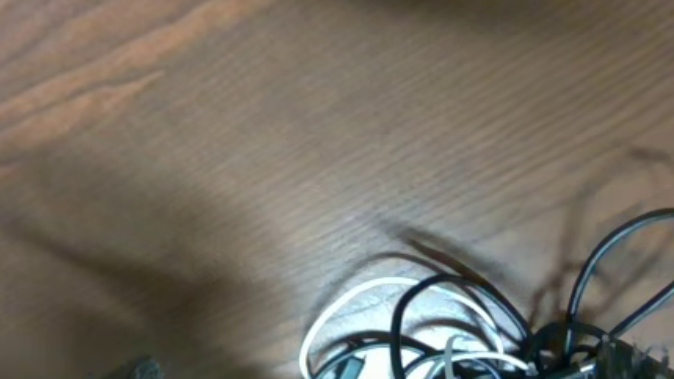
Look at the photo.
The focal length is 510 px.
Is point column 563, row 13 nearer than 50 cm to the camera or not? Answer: yes
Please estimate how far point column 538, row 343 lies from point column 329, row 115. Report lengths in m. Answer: About 0.164 m, straight-line.
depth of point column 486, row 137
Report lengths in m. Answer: It's about 0.259 m away.
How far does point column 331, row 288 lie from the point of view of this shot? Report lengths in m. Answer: It's 0.279 m away.
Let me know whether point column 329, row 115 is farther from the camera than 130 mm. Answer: yes
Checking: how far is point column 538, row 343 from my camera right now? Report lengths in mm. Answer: It's roughly 259 mm from the lens.
